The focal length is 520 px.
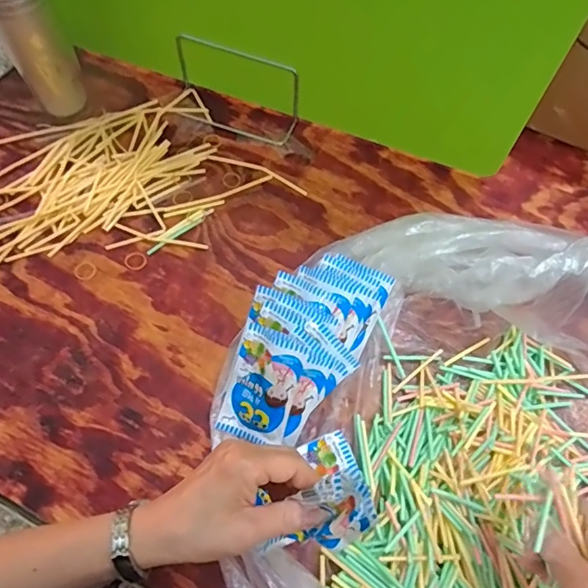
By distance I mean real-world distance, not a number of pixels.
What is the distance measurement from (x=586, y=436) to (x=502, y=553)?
14.6 cm

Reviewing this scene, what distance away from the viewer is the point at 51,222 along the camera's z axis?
1.925ft

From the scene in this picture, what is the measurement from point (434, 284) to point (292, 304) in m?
0.159

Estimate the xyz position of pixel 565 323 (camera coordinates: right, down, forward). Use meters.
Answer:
(0.276, 0.030, 0.517)

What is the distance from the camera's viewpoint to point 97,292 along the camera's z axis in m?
0.558

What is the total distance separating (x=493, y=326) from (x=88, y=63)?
58.6cm

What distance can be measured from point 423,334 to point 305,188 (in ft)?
0.722

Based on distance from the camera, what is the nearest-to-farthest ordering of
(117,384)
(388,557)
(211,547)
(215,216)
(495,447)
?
1. (211,547)
2. (388,557)
3. (495,447)
4. (117,384)
5. (215,216)

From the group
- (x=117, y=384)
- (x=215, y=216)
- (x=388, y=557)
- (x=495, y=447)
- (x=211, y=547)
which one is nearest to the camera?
(x=211, y=547)

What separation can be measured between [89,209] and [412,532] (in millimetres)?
472

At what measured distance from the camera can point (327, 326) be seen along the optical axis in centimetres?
48.6

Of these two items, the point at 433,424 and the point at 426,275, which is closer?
the point at 433,424

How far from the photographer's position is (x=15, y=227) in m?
0.587

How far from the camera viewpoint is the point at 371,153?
64.3 cm

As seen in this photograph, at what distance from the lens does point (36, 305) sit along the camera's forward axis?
21.63 inches

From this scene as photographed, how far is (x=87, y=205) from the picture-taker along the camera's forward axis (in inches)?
23.31

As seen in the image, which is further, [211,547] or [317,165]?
[317,165]

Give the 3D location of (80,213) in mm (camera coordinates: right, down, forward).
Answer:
(-237, -88, 590)

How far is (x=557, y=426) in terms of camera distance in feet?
1.605

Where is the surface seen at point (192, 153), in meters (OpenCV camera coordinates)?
(-0.120, -0.166, 0.632)

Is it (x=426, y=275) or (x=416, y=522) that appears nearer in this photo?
(x=416, y=522)

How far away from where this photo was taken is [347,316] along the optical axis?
0.490 meters

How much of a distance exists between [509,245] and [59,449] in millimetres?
468
